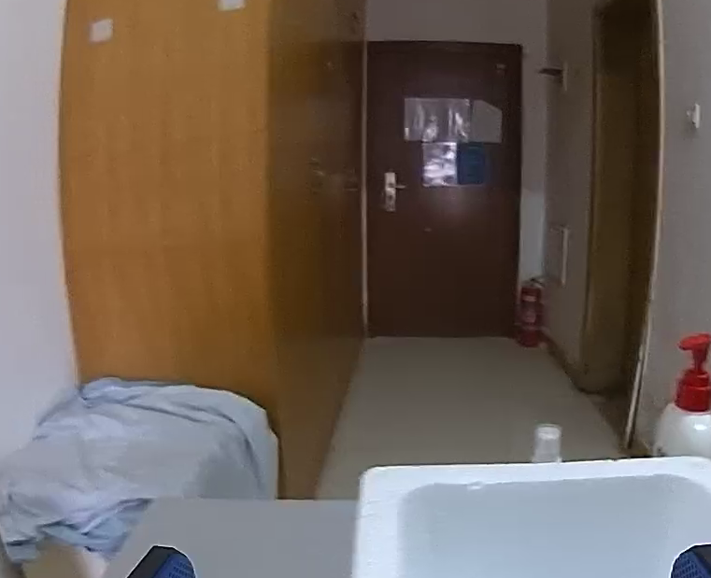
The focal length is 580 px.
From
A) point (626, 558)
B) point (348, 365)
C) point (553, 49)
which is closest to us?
point (626, 558)

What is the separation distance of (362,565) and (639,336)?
232.6cm

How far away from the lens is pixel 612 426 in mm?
2366

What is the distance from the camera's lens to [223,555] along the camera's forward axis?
0.445m

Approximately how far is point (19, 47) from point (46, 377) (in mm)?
829

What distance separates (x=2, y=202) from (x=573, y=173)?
280.3cm

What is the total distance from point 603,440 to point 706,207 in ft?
3.796

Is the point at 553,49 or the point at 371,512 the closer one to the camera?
the point at 371,512

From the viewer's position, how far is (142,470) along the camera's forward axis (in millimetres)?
1082

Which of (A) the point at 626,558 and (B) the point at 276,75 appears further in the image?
(B) the point at 276,75

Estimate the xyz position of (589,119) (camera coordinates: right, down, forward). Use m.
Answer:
(1.160, -0.907, 2.706)

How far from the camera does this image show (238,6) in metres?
1.280

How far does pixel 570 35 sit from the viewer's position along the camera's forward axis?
2.988 metres

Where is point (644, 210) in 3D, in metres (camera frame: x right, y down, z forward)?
(1.202, -0.369, 2.213)

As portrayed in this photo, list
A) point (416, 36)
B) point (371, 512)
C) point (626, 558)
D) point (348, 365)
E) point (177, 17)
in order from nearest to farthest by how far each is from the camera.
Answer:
1. point (371, 512)
2. point (626, 558)
3. point (177, 17)
4. point (348, 365)
5. point (416, 36)

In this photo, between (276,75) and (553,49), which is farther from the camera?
(553,49)

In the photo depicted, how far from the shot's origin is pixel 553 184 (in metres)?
3.484

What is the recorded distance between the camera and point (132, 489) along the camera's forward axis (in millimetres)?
1023

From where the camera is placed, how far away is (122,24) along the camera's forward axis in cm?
130.8

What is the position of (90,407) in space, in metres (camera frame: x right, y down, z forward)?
(-0.696, 0.280, 1.361)

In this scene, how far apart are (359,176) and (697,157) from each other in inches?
89.97

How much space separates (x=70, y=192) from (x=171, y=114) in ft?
1.139

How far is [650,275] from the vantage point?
1.977m
